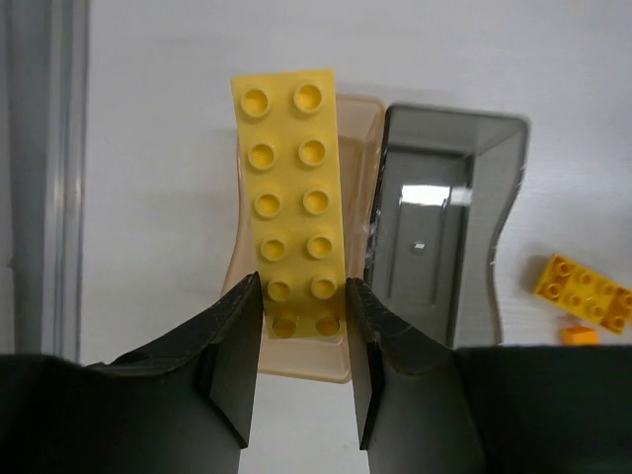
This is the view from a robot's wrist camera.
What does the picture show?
A black two-fingered gripper holds a long yellow studded toy brick above a tan bin and a grey bin, with more toy bricks lying off to the right.
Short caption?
Gripper holding a yellow studded brick
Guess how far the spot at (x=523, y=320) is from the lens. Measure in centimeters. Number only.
28.0
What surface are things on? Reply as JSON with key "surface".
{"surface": "plain white or pale grey surface"}
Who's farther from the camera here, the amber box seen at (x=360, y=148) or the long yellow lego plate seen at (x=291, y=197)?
amber box
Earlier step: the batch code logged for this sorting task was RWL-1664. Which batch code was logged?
The batch code logged was RWL-1664.
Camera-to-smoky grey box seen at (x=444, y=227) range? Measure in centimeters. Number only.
28.1
